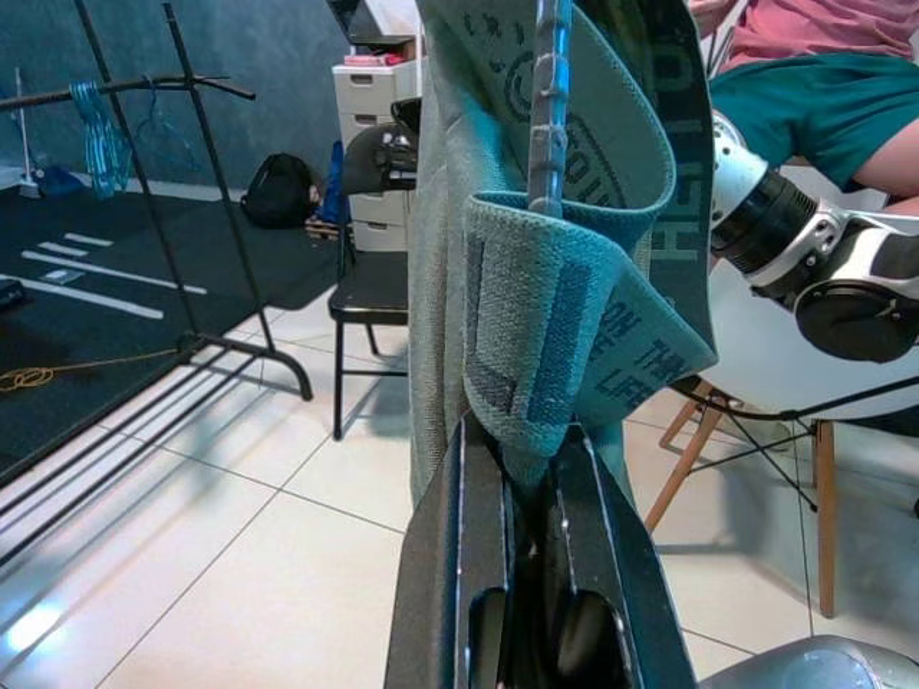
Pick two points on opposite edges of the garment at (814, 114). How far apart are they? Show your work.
Actual size ≈ 17.3 cm
Endpoints: (814, 55), (814, 167)
Size in pixels = 167 - 55 = 112 px
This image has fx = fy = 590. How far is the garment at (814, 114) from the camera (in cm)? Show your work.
Depth = focal length · actual size / size in pixels = 590 · 17.3 / 112 = 91.1 cm
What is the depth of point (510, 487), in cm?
7.3
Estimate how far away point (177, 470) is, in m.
1.317
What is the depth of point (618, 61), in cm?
10.2
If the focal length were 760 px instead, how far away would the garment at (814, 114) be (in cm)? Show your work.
Depth = focal length · actual size / size in pixels = 760 · 17.3 / 112 = 117.4 cm
